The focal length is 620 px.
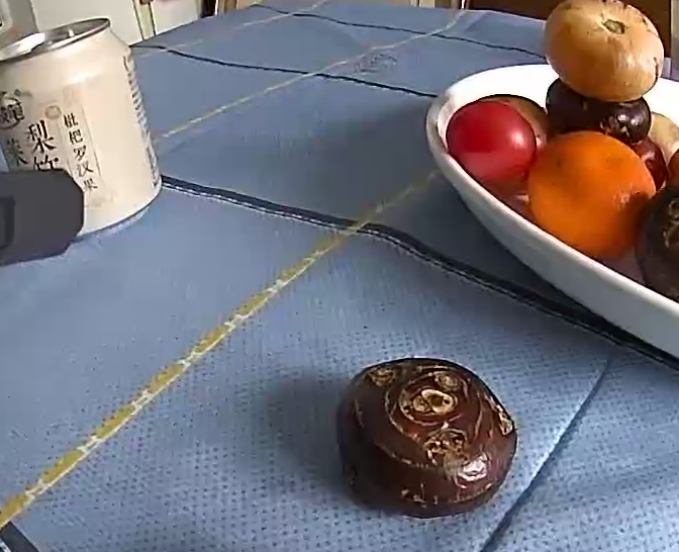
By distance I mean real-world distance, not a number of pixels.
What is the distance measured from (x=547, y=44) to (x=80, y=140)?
0.181 meters

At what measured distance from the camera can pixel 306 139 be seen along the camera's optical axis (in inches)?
12.93

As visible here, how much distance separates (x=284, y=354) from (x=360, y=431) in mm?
57

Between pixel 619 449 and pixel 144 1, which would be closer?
pixel 619 449

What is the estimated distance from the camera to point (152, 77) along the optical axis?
45.6 cm

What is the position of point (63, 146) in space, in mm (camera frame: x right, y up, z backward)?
(-108, 58, -232)

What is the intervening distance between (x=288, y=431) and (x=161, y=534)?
44 mm

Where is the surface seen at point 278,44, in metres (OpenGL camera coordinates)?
(-0.048, 0.202, -0.510)

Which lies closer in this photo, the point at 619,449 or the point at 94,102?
the point at 619,449

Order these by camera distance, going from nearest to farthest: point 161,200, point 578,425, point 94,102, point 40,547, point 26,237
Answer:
point 26,237
point 40,547
point 578,425
point 94,102
point 161,200

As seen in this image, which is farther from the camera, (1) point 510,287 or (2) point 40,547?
(1) point 510,287

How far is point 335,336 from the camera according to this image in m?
0.193

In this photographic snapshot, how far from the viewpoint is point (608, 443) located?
0.506 ft

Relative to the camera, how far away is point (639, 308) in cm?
15.5

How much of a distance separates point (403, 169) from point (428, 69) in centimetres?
18.0

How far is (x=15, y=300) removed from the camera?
228 mm

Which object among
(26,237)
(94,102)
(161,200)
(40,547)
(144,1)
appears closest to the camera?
(26,237)

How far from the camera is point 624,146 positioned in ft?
0.660

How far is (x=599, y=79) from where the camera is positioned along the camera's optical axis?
202 mm

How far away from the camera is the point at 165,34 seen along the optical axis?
563 mm

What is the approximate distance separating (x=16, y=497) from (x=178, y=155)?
21.8cm

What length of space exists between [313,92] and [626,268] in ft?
0.838

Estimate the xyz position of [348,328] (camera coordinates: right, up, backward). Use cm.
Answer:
(0.3, -1.6, -19.6)
